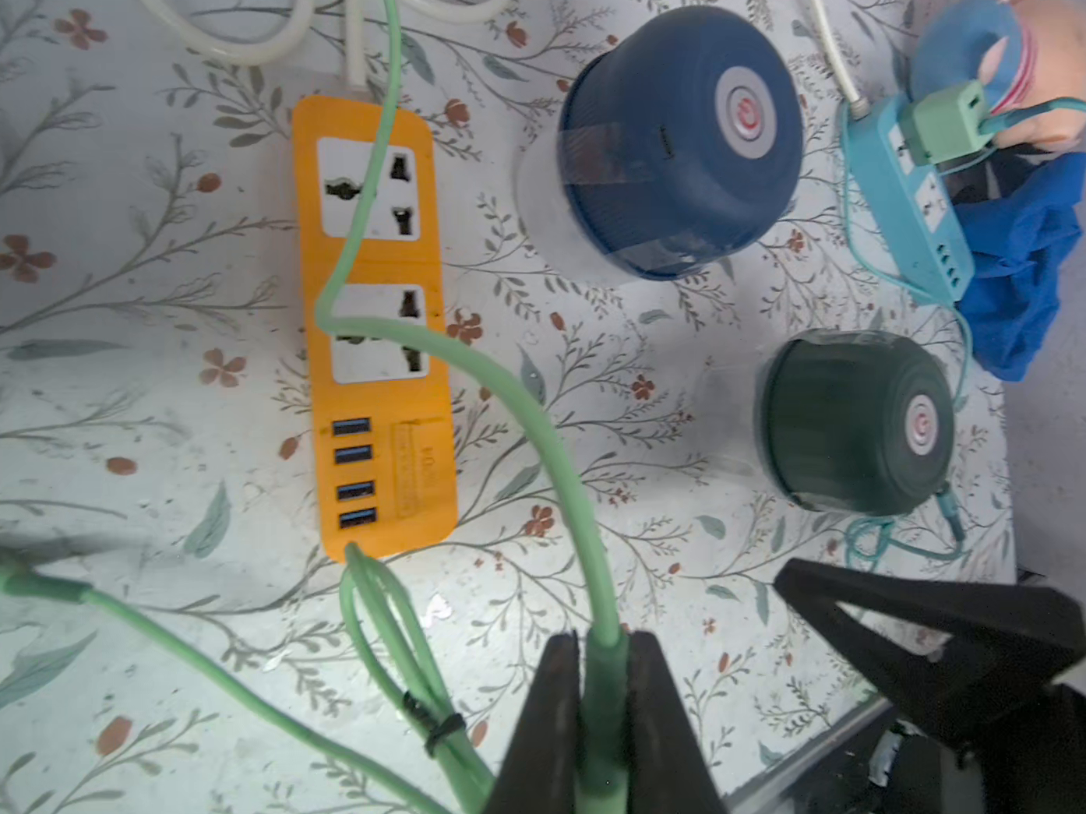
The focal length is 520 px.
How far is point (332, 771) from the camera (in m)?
0.206
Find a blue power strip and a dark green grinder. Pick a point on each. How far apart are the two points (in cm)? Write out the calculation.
Blue power strip: pixel (902, 188), depth ≈ 37.8 cm
Dark green grinder: pixel (855, 418), depth ≈ 22.6 cm
Offset in the image plane ≈ 17.6 cm
Depth offset = 37.8 - 22.6 = 15.2 cm
Straight-line distance = sqrt(offset in the image plane^2 + depth offset^2) = sqrt(17.6^2 + 15.2^2) = 23.3 cm
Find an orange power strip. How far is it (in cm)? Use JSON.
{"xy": [382, 405], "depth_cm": 19.2}
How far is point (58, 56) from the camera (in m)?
0.173
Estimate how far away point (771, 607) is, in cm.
33.3
